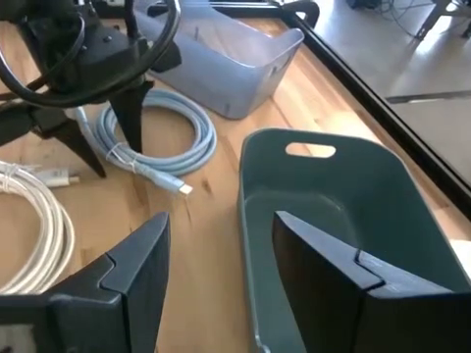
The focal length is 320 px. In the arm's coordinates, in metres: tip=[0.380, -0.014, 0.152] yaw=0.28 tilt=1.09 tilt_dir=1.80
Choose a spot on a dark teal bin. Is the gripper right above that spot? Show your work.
Dark teal bin: at (347, 226)
Spot straight below the gripper: (194, 349)
Gap right in the image: about 0.151 m
Gap up in the image: about 0.114 m
Image right, in the arm's axes = (cos(yaw), sin(yaw)) = (cos(0.28), sin(0.28)) = (0.961, 0.276)
Image up, in the arm's axes = (-sin(yaw), cos(yaw)) = (-0.276, 0.961)
Move = gap right * image right + gap up * image up = 0.151 * (0.961, 0.276) + 0.114 * (-0.276, 0.961) = (0.114, 0.151) m
Target = tip + move = (0.380, -0.014) + (0.114, 0.151) = (0.494, 0.137) m
Distance to move = sqrt(0.114^2 + 0.151^2) = 0.189 m
Lined up (within 0.02 m)? 0.189 >= 0.02, so no
